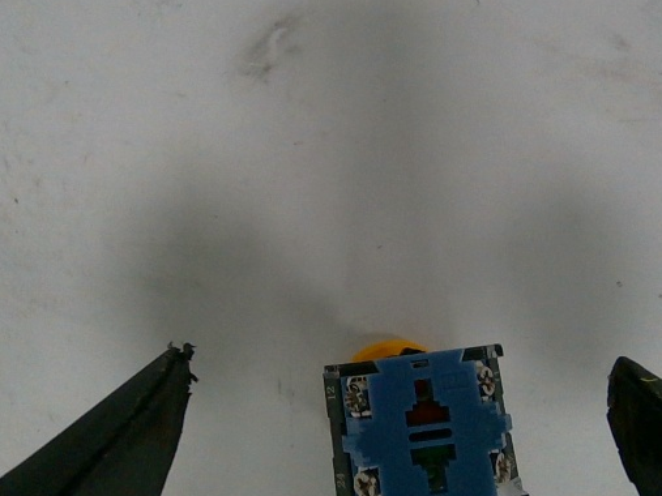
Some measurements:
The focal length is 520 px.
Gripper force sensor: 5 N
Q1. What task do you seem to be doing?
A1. I seem to be moving my gripper in to pick up an object from a pale surface.

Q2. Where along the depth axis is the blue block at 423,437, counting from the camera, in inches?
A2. I'd say 3.9 in.

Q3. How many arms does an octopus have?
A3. An octopus has eight arms.

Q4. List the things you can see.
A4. A blue and black part with screws, something yellow-orange, dark gripper fingers, a pale surface

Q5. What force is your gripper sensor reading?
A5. My gripper force sensor is reading 5 N.

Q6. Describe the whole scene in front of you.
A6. A pale, slightly marked surface fills most of the view, with soft shadows across it. Near the bottom is a blue and black part with metal screws at its corners and something yellow-orange behind it. Dark gripper fingers reach in from the lower left and right.

